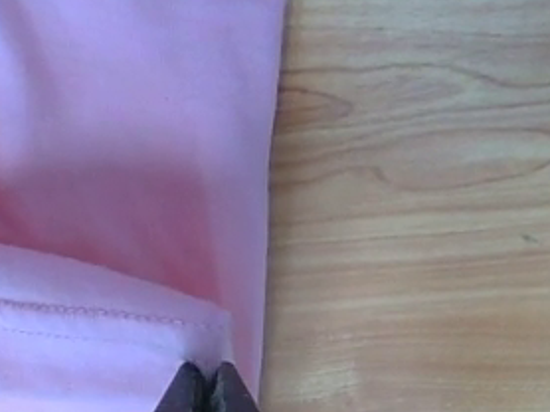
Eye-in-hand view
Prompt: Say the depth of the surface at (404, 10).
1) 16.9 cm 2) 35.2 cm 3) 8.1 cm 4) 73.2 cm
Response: 1

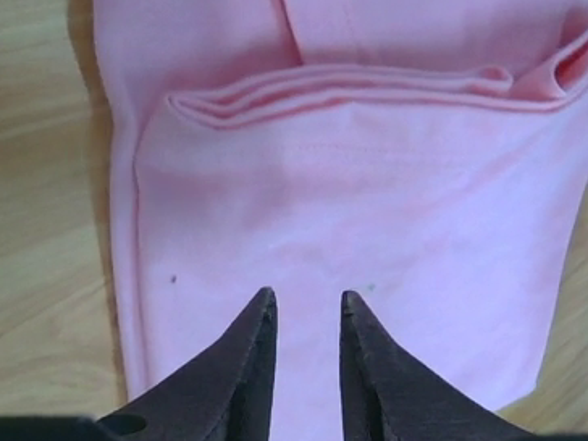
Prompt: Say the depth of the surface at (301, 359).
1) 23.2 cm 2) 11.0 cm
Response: 1

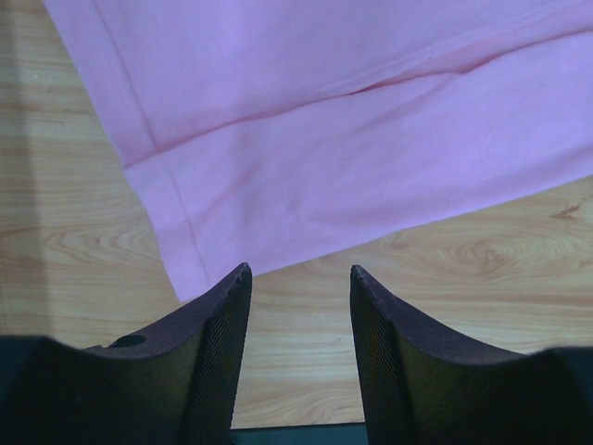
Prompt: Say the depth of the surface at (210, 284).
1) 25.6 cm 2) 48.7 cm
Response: 1

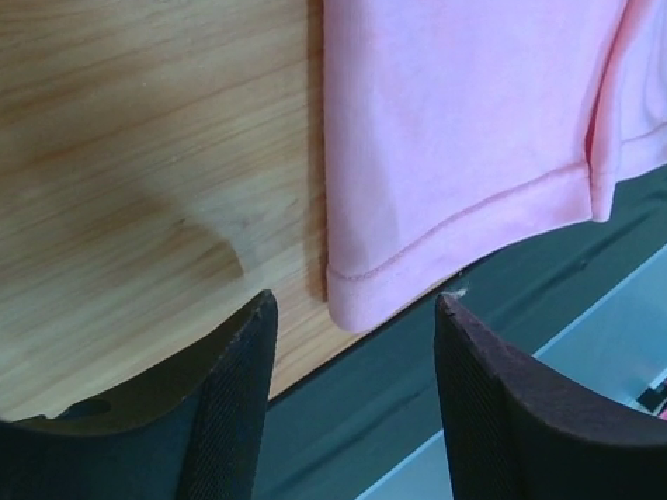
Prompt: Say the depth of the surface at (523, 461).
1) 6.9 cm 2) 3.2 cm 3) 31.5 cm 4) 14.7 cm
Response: 1

